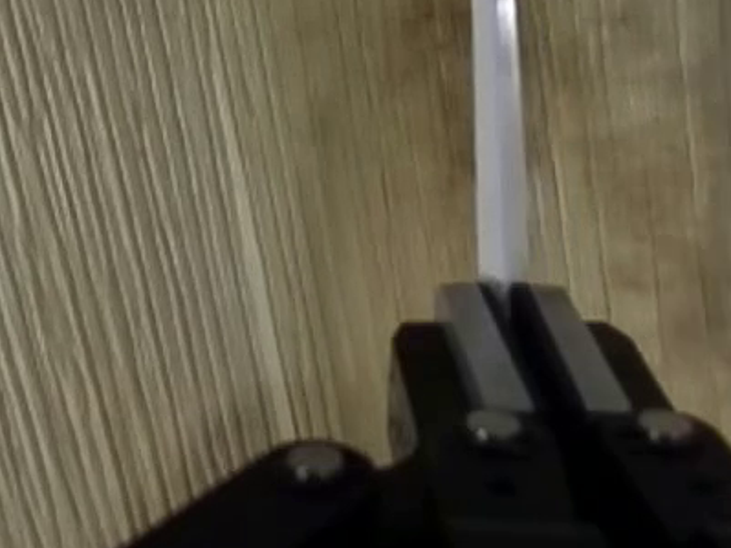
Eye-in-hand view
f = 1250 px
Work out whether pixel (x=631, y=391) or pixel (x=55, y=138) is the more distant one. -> pixel (x=55, y=138)
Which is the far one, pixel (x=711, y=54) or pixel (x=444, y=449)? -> pixel (x=711, y=54)
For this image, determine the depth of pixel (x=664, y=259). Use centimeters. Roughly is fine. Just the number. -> 21
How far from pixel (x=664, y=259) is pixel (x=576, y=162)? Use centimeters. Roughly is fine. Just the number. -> 2
